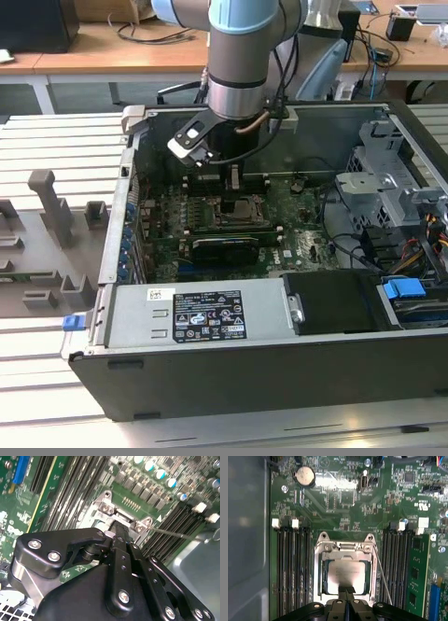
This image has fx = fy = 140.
viewer distance to pixel (410, 544):
163 millimeters
lens-to-cpu at (346, 571) distance:
159 millimeters
measured depth of pixel (315, 578):
163 millimeters
